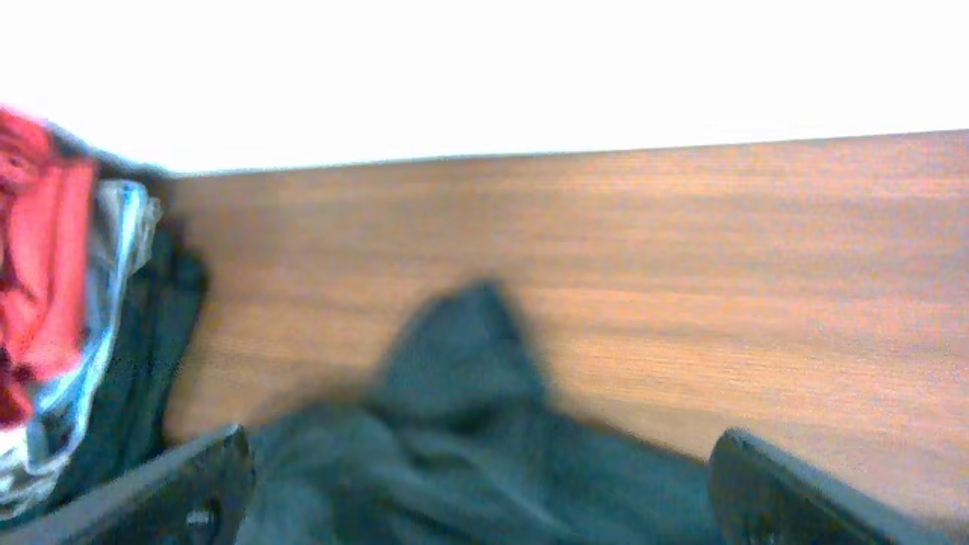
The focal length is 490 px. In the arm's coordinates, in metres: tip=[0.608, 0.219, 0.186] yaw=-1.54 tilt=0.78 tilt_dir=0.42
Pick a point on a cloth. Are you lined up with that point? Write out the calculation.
Cloth: pixel (445, 464)
Where the gripper would land, going straight down: (604, 426)
Offset right in the image ≈ -0.089 m
Offset up in the image ≈ -0.020 m
Image right, in the arm's axes = (cos(yaw), sin(yaw)) = (cos(-1.54), sin(-1.54)) = (0.031, -1.000)
Image up, in the arm's axes = (-sin(yaw), cos(yaw)) = (1.000, 0.031)
Move = offset right * image right + offset up * image up = -0.089 * (0.031, -1.000) + (-0.020) * (1.000, 0.031) = (-0.023, 0.088) m
New position = tip + move = (0.608, 0.219) + (-0.023, 0.088) = (0.585, 0.307) m
Distance to move = sqrt((-0.023)^2 + 0.088^2) = 0.091 m
Lined up (within 0.02 m)? 0.091 >= 0.02, so no
